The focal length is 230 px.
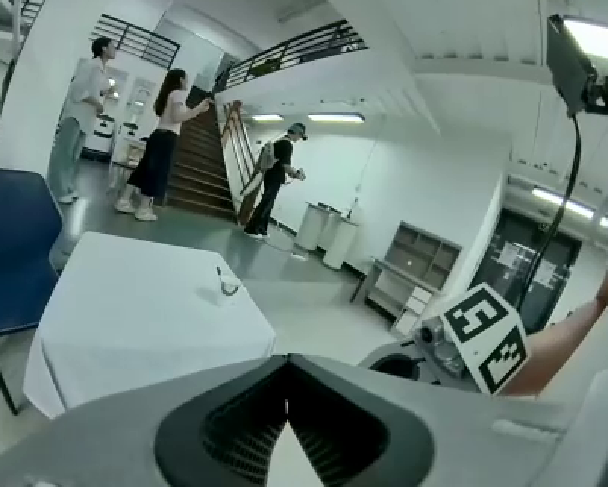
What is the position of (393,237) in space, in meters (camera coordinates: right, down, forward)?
(1.286, -0.088, 3.182)

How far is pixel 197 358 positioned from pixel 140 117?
20.245ft

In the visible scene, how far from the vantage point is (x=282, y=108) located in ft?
15.31

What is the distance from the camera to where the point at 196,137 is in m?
4.18

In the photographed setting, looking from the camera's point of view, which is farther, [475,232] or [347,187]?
[347,187]

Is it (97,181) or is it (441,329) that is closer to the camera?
(441,329)

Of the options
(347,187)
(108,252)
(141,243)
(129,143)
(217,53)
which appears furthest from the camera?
(217,53)

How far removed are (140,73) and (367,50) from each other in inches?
208.81

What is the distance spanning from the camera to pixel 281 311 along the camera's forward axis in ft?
7.16

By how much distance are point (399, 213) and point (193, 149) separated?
3.82 m

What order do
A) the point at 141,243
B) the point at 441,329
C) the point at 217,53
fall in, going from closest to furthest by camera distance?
1. the point at 441,329
2. the point at 141,243
3. the point at 217,53

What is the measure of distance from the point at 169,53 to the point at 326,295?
696.7 centimetres

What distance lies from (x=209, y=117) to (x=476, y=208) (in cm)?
579.1

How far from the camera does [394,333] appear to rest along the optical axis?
8.714 ft

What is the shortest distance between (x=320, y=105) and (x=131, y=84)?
14.990ft

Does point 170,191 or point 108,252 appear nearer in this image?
point 108,252

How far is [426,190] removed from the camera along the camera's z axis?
3.00m

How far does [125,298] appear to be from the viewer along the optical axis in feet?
1.74

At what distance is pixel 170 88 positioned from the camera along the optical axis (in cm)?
176.9

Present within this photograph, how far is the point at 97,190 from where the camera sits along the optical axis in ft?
7.74

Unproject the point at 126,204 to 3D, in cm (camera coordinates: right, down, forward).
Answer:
(-187.2, -42.4, 202.7)

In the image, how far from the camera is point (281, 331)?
1.88 m

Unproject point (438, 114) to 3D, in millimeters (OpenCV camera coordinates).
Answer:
(1878, -1782, 2689)
